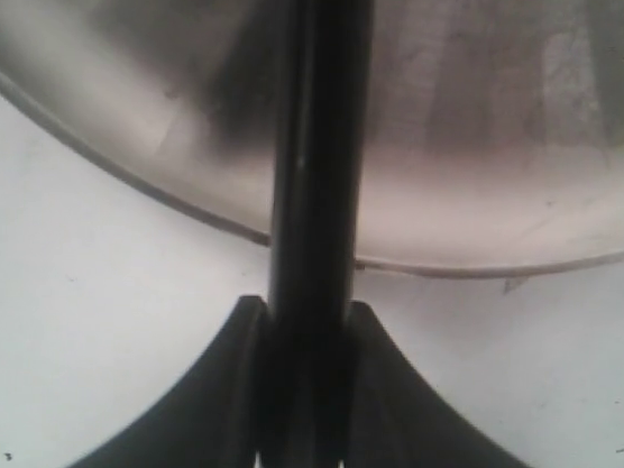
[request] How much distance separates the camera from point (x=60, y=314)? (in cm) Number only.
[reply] 15.7
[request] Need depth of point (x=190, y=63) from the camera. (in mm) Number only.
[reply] 121
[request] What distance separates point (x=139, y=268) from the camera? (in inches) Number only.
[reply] 5.9
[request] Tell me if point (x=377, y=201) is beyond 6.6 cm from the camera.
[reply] Yes.
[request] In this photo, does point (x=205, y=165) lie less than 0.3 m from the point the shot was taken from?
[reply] Yes.
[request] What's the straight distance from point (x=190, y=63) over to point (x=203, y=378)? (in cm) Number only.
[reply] 6.9
